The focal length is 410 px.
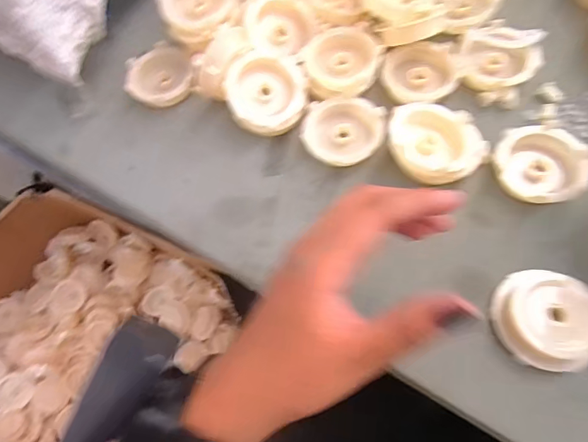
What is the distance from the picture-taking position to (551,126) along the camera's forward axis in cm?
28.6

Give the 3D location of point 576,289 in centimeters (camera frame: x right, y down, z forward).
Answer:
(16.0, 3.9, 23.2)

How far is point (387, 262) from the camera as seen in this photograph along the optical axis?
252 mm

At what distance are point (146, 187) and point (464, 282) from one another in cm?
24.4

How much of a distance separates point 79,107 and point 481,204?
0.337 metres

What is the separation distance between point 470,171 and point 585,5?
196mm

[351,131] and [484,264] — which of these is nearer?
[484,264]

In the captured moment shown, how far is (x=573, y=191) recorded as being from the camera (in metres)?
0.270

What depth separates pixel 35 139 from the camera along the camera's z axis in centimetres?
35.7

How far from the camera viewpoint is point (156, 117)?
0.348 m

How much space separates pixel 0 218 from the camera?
708mm

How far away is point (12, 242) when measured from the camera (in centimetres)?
73.6

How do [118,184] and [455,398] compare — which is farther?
[118,184]

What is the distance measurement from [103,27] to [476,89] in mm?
320

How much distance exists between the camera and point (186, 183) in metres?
0.320

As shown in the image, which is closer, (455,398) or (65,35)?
(455,398)

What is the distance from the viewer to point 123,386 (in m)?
0.176

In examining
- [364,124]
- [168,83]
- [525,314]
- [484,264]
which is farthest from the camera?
[168,83]

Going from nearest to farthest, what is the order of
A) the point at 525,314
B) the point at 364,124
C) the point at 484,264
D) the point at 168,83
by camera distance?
the point at 525,314
the point at 484,264
the point at 364,124
the point at 168,83

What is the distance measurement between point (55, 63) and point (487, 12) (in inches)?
13.28

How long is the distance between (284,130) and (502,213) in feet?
0.544

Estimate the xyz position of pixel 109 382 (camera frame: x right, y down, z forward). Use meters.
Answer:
(-0.080, 0.071, 0.178)

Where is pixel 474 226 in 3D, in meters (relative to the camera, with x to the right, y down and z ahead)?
(0.123, 0.004, 0.279)
